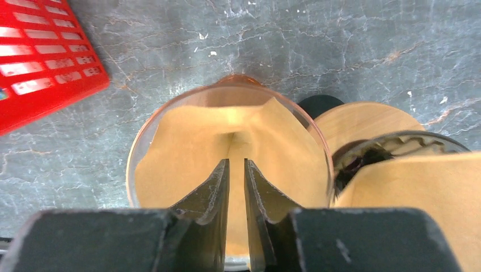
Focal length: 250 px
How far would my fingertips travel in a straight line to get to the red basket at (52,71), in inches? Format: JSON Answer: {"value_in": 8.1}
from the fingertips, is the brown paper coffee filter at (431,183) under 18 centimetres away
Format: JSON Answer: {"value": true}
